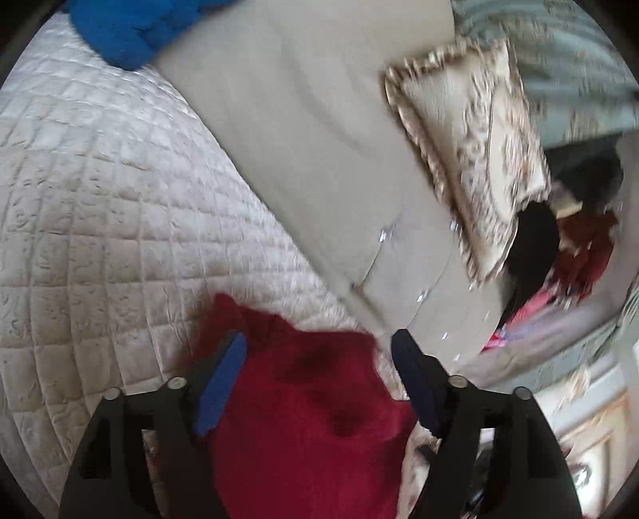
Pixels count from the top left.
Report the depth value at pixel (194,263). Reply in plain English.

Pixel (194,263) lies at roughly 7.9 inches from the camera.

farther from camera: pixel (357,75) or pixel (227,361)? Reply in plain English.

Of pixel (357,75) and pixel (227,361), the one farther from the camera is pixel (357,75).

Is pixel (243,113) set back farther from the camera than pixel (368,252)?

nope

is pixel (512,330) further away than 91 inches from cam

nope

At what distance from the camera does pixel (270,257) appear? Reply in plain English.

From where the picture was taken, pixel (270,257) is about 12.1 inches away.

How far from pixel (270,257) is pixel (194,263)? Reply in plain English.

distance from pixel (194,263) to pixel (270,257) is roughly 4.7 inches

Estimate the distance that separates pixel (227,361) and pixel (357,75). Reply in plain English.

The 3D distance between pixel (227,361) and pixel (357,75) comes to 13.9 inches.

